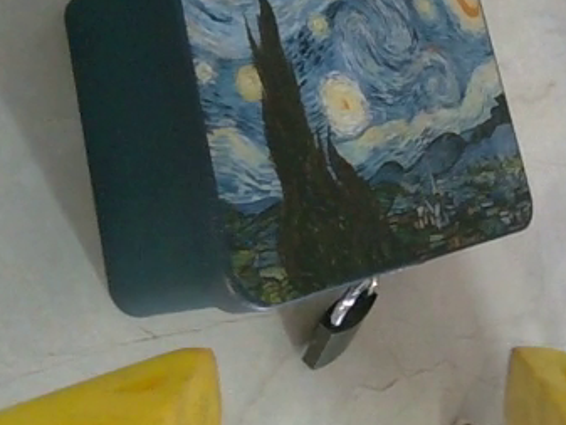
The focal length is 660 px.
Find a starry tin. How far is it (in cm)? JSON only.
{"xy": [318, 66], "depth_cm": 22.5}
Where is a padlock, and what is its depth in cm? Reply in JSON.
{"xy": [336, 325], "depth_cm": 26.3}
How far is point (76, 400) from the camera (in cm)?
7.4
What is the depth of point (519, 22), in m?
0.51
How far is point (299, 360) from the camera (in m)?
0.28
